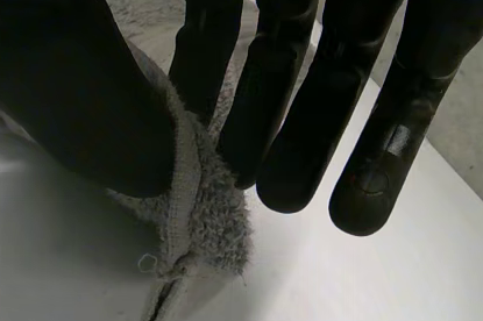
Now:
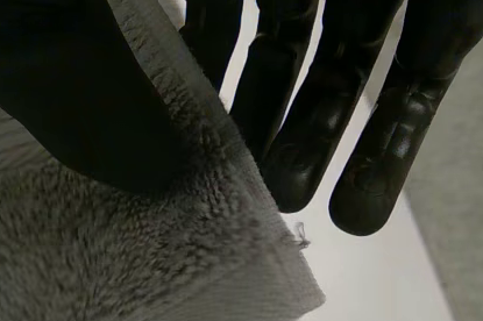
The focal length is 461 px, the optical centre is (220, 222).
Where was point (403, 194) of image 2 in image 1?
[464, 183]
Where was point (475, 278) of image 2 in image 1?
out of view
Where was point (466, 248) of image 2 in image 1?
out of view
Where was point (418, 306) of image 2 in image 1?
out of view
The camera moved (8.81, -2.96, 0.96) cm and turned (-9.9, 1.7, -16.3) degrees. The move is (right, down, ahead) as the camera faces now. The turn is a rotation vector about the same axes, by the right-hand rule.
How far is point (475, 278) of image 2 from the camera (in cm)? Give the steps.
In image 1: out of view, so can't triangulate
Depth by eye ≈ 59.7 cm
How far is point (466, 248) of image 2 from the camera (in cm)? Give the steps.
In image 1: out of view, so can't triangulate
Depth by eye ≈ 59.2 cm
